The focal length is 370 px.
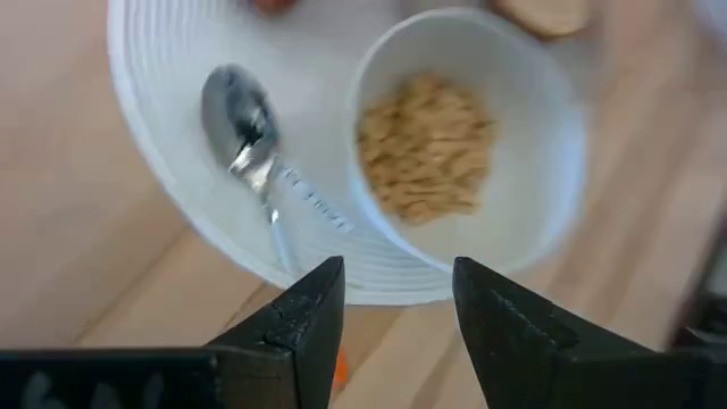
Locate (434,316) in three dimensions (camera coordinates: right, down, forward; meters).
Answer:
(0.047, 0.076, 0.256)

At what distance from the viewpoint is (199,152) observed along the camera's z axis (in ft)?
0.714

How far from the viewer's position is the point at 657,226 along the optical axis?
33.6cm

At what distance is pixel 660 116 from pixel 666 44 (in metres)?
0.078

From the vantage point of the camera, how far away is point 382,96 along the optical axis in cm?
22.5

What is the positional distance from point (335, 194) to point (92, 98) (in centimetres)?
14.9

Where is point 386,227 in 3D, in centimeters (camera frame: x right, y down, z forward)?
(1.0, 1.0, 17.8)

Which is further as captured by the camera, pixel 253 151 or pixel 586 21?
pixel 586 21

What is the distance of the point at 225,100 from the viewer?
7.94 inches

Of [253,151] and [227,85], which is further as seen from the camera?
[253,151]

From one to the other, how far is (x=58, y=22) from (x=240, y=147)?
118mm

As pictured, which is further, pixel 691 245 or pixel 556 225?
pixel 691 245

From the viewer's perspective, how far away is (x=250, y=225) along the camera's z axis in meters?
0.223

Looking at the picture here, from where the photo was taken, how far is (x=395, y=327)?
0.810 feet

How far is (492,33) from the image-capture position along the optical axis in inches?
8.08

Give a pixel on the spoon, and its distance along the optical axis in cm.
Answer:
(245, 119), 21.4 cm

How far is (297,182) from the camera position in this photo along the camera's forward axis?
23.5 centimetres

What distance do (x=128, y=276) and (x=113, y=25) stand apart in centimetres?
14.5
